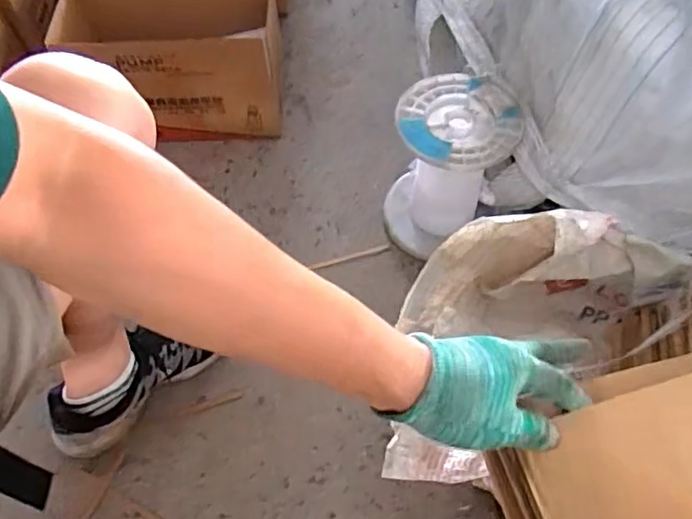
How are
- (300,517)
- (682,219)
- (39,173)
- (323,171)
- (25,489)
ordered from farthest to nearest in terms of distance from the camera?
(323,171), (300,517), (682,219), (25,489), (39,173)

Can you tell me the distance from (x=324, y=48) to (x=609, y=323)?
81.1 cm

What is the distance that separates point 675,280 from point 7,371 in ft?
2.236

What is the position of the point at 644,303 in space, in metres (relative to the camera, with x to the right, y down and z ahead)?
(0.348, 0.051, 0.698)

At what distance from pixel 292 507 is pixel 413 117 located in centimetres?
54.2

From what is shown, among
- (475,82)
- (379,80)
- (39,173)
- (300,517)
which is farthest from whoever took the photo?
(379,80)

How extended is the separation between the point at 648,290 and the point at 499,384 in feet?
1.305

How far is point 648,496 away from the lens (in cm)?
42.5

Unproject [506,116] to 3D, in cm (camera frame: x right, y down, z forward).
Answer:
(22.0, -19.6, 82.0)

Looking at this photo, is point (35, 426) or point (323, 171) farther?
point (323, 171)

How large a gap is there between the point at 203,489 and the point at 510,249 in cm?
49.8

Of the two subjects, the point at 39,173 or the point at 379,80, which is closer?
the point at 39,173

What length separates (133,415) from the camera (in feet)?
2.598

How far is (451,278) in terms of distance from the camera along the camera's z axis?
2.498ft

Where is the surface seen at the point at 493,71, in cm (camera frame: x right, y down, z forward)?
(21.0, -26.7, 85.1)

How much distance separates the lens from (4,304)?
0.479 metres

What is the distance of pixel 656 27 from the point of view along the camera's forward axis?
63.6cm

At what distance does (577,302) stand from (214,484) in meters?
0.523

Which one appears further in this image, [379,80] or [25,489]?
[379,80]

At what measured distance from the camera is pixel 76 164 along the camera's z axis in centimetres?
32.5

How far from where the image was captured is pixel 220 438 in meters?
0.814

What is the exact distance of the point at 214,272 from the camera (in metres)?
0.341

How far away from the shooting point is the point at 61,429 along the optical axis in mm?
729
